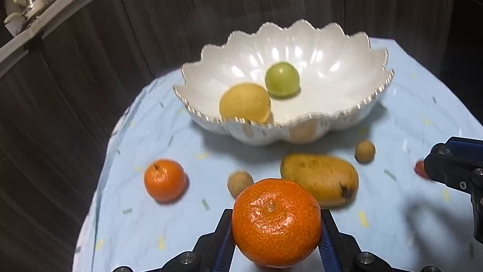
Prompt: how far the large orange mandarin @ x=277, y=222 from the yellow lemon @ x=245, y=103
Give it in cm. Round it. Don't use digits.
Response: seventeen centimetres

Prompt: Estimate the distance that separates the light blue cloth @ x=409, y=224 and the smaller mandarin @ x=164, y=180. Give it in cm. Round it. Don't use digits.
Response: twenty-four centimetres

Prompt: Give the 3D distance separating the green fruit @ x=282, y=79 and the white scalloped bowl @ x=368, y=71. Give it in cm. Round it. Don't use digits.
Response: twelve centimetres

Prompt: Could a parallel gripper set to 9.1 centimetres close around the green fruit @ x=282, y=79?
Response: yes

